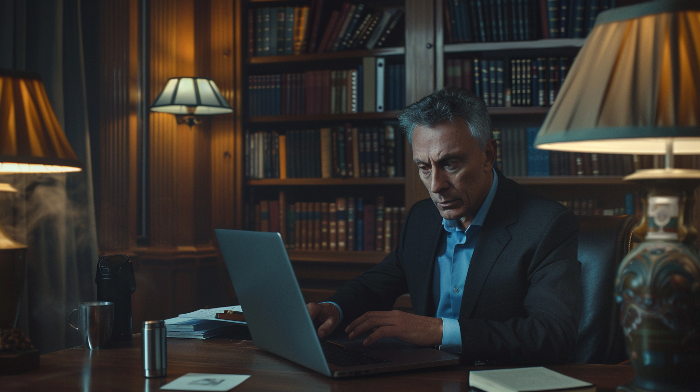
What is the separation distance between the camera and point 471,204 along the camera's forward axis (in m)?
1.48

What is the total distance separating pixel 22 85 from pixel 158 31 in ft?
5.90

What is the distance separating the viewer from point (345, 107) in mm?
2836

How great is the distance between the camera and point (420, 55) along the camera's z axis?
2.71 metres

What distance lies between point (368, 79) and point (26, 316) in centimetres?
177

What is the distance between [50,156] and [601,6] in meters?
2.36

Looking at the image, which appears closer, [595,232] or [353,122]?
[595,232]

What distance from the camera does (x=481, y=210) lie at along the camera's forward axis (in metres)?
1.52

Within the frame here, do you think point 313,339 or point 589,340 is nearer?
point 313,339

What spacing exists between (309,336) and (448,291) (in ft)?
2.36

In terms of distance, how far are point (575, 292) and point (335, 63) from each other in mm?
2085

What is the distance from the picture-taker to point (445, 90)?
147 cm

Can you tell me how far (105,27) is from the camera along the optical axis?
253cm

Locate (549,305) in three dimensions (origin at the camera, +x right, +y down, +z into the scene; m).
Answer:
(0.41, 0.22, 1.16)

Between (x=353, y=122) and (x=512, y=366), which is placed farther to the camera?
(x=353, y=122)

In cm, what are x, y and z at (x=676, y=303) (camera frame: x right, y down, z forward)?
(39, 13, 68)

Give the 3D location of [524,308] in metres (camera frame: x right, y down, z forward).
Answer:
(0.40, 0.26, 1.31)

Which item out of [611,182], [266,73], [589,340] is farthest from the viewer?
[266,73]

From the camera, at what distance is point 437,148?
1441 millimetres

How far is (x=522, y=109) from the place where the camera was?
104 inches

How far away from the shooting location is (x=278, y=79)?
293 cm

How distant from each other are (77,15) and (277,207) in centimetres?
126

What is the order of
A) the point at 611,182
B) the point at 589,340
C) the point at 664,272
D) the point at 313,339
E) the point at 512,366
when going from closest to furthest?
the point at 664,272
the point at 313,339
the point at 512,366
the point at 589,340
the point at 611,182
